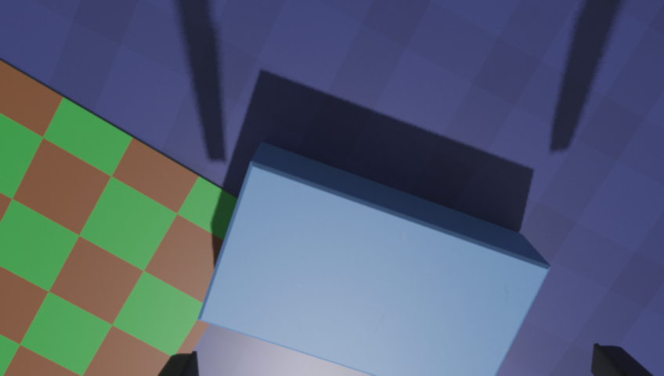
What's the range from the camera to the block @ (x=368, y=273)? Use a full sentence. From the look of it, the block @ (x=368, y=273) is 5.1 inches from the camera.
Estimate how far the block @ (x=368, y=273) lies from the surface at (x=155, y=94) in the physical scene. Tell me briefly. Straight-line distance, the surface at (x=155, y=94) to the block @ (x=368, y=273): 2.6 inches.
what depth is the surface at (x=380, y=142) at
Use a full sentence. The depth at the surface at (x=380, y=142) is 5.6 inches.
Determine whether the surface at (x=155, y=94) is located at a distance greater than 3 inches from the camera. Yes.
